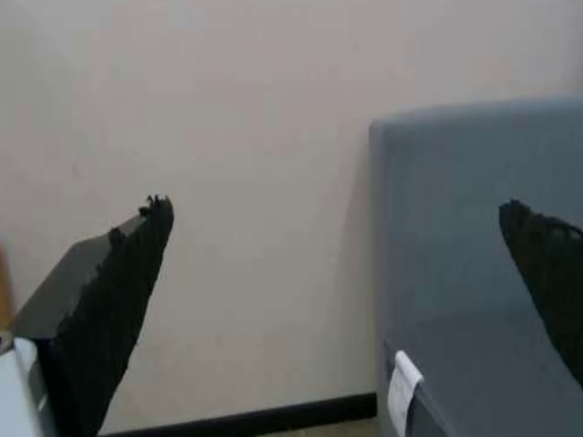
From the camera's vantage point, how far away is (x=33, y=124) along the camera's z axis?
847mm

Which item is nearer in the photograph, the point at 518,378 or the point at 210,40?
the point at 518,378

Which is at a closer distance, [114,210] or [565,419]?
[565,419]

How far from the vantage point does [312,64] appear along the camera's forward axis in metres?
0.867

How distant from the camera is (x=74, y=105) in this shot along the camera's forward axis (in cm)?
84.8

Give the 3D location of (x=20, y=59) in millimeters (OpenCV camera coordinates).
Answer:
(-580, -256, 827)

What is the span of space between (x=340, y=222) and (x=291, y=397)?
360mm

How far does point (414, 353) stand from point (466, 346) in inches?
3.41

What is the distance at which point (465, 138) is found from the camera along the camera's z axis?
756 mm

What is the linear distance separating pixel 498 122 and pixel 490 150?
44mm

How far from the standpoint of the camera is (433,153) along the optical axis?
76.0 cm

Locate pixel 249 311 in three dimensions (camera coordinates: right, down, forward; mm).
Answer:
(-103, 170, 941)

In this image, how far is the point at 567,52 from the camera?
894mm

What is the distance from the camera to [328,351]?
971mm

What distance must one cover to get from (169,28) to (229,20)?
0.431ft

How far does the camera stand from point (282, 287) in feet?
3.080

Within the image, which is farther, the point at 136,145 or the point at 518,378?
the point at 136,145

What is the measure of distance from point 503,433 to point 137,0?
34.63 inches

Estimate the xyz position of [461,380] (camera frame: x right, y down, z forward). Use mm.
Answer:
(241, 171, 537)

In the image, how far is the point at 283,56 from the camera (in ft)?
2.823

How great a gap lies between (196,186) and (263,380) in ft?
1.308
